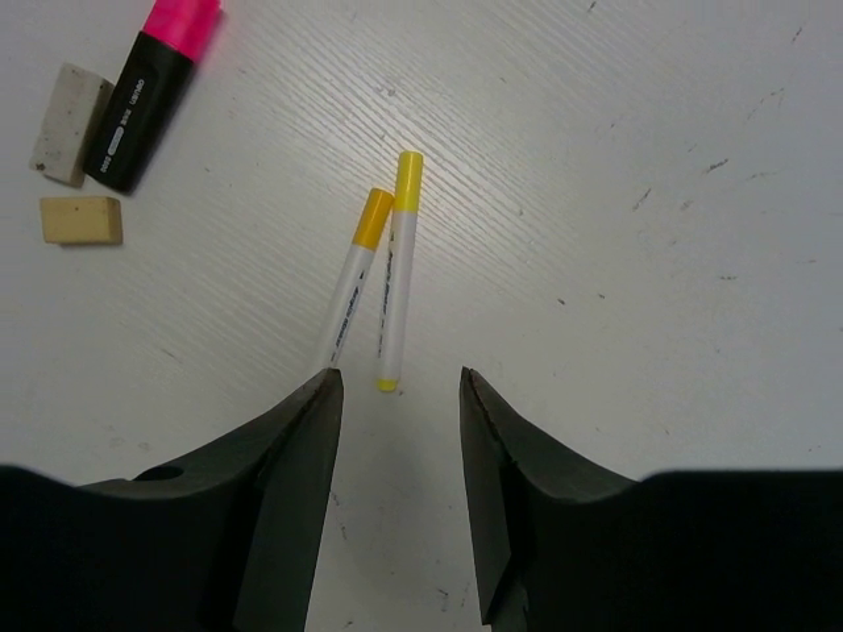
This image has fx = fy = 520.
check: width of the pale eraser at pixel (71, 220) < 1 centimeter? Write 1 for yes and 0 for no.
0
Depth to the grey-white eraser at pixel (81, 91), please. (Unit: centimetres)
24.6 centimeters
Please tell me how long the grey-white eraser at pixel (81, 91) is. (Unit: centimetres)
5.4 centimeters
